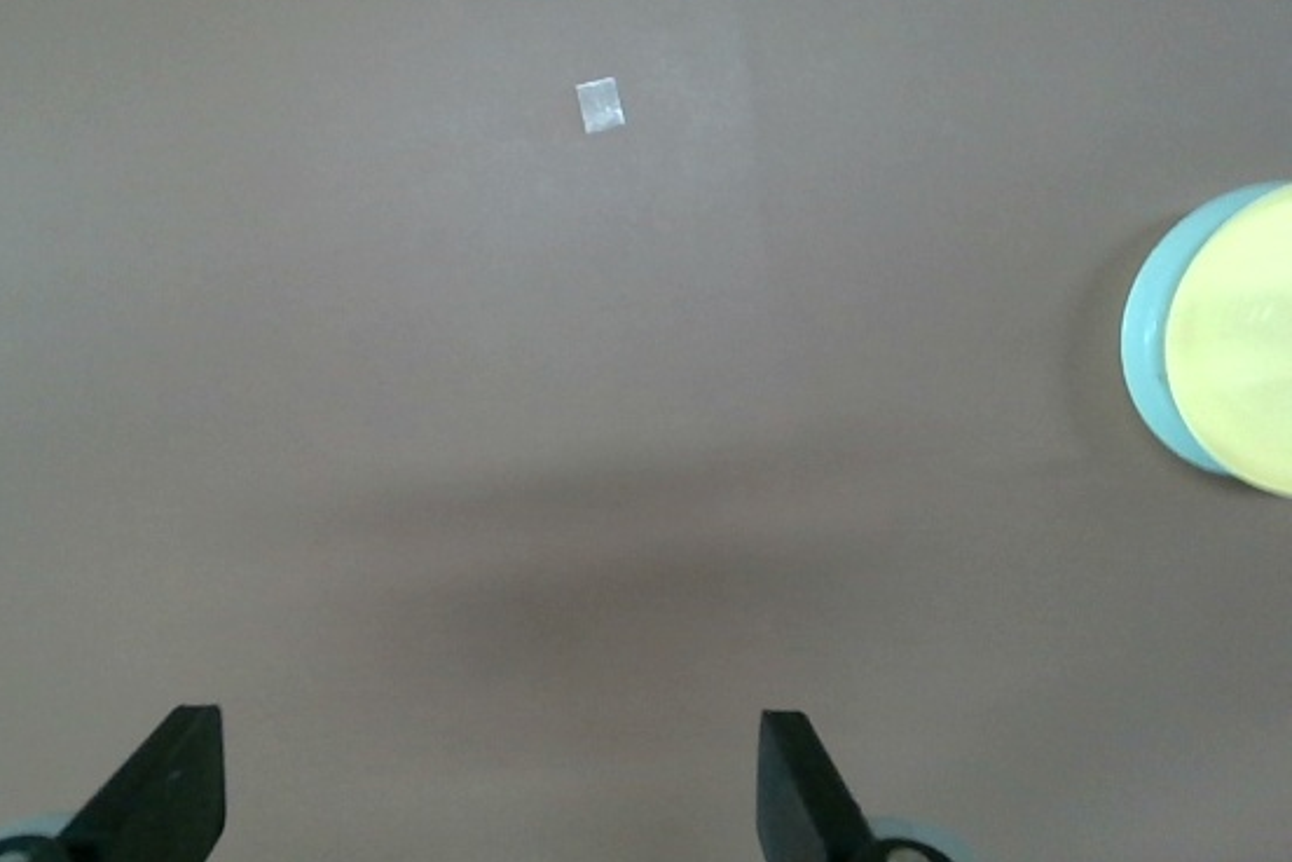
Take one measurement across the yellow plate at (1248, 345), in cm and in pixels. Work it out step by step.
True size ≈ 14.3 cm
Opposite edges: (1228, 221), (1228, 467)
Size in pixels = 467 − 221 = 246 px
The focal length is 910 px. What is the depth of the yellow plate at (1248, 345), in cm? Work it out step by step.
Depth = focal length × true size ÷ size in pixels = 910 × 14.3 ÷ 246 = 52.9 cm
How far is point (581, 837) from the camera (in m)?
0.620
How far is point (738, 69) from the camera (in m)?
0.549
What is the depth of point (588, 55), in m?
0.553
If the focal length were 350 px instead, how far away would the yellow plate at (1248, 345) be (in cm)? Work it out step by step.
Depth = focal length × true size ÷ size in pixels = 350 × 14.3 ÷ 246 = 20.3 cm
